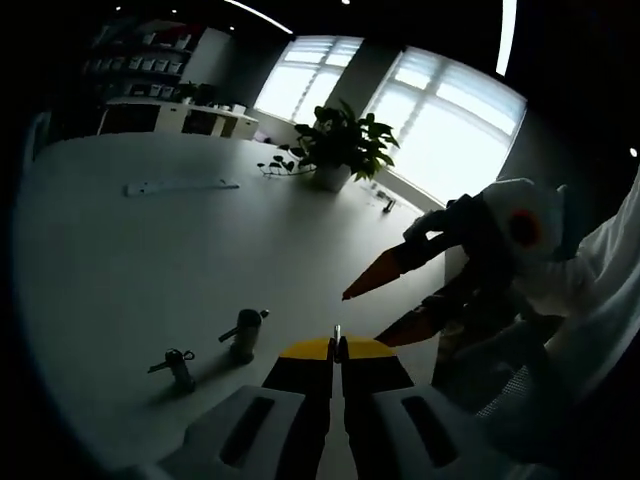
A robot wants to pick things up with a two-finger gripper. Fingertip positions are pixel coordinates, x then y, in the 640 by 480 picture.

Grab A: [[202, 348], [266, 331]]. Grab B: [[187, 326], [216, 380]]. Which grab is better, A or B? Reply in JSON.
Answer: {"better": "A", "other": "slips"}

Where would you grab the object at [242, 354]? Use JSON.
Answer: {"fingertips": [[234, 312], [256, 362]]}

